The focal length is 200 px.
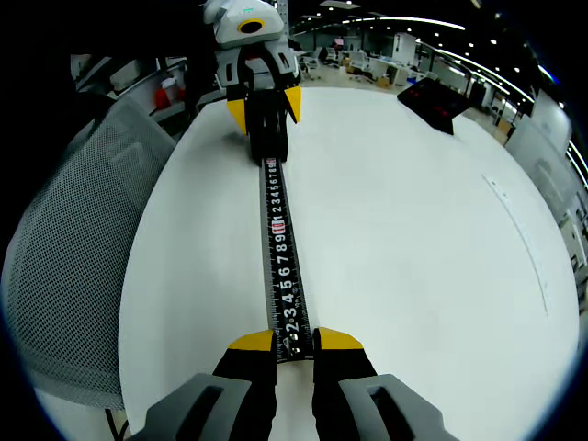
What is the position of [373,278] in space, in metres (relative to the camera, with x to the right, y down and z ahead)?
(0.062, 0.036, 0.144)

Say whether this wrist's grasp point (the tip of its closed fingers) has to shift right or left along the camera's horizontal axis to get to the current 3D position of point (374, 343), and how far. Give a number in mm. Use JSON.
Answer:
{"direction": "right", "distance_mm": 53}

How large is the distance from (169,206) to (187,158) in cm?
10.2

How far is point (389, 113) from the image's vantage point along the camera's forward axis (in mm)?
325

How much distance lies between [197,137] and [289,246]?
0.29 meters

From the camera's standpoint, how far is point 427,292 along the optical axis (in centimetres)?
13.3

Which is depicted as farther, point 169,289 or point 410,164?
point 410,164

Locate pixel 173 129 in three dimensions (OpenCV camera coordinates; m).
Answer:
(-0.903, -0.769, 1.070)

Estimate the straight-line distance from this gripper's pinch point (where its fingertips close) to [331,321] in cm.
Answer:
2.2

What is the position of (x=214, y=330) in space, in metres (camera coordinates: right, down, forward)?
(-0.062, 0.073, 0.125)

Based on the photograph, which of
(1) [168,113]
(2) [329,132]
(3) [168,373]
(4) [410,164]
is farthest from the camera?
(1) [168,113]

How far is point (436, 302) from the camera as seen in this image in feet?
0.42

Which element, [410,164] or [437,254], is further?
[410,164]

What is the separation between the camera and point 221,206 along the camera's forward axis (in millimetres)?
192

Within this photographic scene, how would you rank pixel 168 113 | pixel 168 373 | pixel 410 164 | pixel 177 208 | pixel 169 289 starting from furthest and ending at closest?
pixel 168 113
pixel 410 164
pixel 177 208
pixel 169 289
pixel 168 373

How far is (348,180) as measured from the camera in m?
0.21

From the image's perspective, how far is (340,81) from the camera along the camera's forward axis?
2.72 m

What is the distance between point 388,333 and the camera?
0.12 metres

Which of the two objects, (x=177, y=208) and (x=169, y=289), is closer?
(x=169, y=289)

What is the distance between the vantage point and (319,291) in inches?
5.58

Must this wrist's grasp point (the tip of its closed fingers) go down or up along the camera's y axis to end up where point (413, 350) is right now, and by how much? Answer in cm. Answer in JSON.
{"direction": "down", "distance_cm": 2.8}

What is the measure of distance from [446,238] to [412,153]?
0.15 m

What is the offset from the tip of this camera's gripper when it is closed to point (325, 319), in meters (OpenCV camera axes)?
(0.017, 0.000, 0.004)

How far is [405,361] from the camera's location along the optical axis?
0.347 ft

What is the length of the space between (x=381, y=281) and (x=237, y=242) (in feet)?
0.42

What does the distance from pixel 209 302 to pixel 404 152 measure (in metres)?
0.31

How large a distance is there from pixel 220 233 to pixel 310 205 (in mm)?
90
